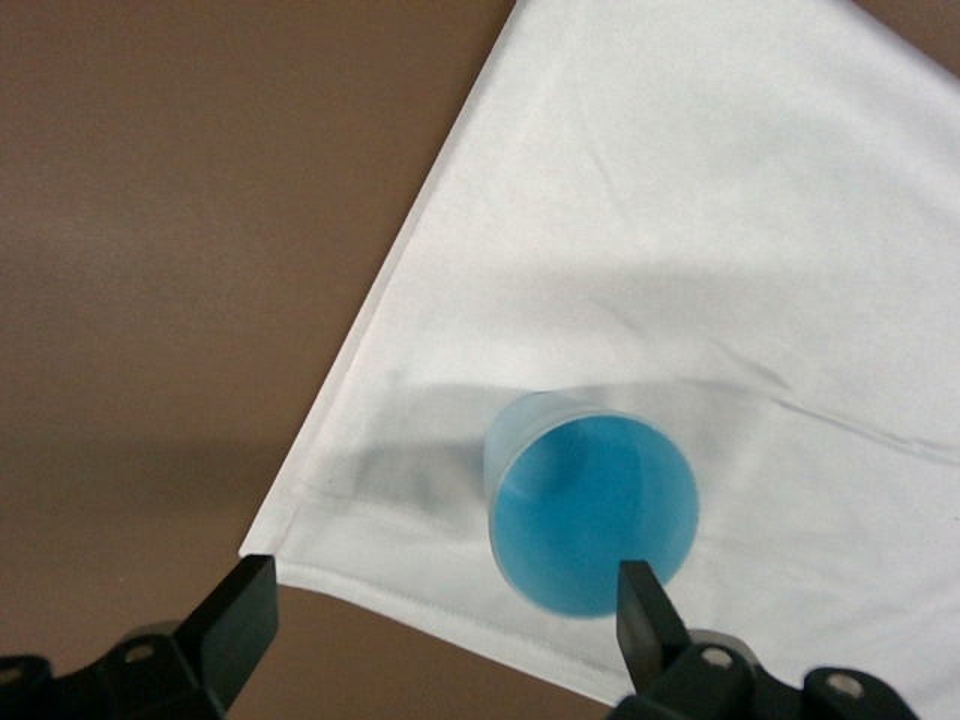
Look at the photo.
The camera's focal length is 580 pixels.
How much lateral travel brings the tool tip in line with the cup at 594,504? Right 0.060 meters
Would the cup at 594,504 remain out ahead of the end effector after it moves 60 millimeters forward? Yes
